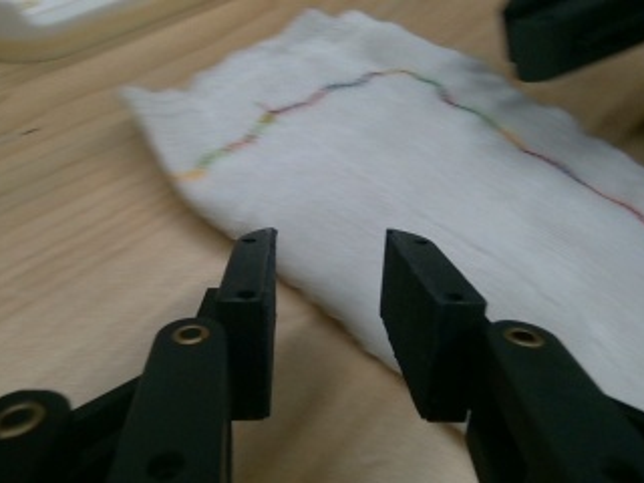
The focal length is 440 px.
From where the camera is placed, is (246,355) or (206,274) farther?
(206,274)

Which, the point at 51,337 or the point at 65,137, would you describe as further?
the point at 65,137

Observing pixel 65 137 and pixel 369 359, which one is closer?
pixel 369 359

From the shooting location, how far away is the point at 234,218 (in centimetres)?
13.5

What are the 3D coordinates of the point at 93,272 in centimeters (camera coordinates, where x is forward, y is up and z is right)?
(12.3, -0.9, -6.7)

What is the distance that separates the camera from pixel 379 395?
11.9 cm

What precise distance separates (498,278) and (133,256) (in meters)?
0.110

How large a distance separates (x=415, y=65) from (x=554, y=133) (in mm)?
64

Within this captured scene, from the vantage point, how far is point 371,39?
197 millimetres

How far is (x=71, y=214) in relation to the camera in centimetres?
13.2

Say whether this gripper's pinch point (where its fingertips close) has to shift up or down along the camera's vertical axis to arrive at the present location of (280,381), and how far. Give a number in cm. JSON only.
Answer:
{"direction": "down", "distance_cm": 3.0}

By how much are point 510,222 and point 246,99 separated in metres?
0.104

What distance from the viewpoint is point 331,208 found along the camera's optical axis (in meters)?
0.143

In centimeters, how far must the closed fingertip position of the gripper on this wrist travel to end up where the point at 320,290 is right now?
1.5

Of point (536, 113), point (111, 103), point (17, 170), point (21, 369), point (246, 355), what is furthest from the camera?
point (536, 113)

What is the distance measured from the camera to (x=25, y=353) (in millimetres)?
108

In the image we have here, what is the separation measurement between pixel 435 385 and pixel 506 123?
141 mm

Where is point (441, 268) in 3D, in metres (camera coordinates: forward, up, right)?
(0.083, -0.005, 0.022)

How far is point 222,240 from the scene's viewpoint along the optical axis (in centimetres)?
13.8

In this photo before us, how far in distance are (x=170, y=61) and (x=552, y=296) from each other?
167 millimetres

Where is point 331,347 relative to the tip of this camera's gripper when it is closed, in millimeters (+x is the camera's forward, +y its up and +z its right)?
(11, -23, 2)

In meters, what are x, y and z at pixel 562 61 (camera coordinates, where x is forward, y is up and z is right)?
(0.153, 0.061, 0.081)

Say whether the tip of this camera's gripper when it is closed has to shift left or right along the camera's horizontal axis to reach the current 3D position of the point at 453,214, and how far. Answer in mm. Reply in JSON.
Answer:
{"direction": "right", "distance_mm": 44}

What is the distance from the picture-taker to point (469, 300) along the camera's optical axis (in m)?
0.071

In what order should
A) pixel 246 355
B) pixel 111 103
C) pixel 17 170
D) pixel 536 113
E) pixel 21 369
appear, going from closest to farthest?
pixel 246 355, pixel 21 369, pixel 17 170, pixel 111 103, pixel 536 113

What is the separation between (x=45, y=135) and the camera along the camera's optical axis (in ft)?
0.479

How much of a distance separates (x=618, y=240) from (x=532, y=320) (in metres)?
0.061
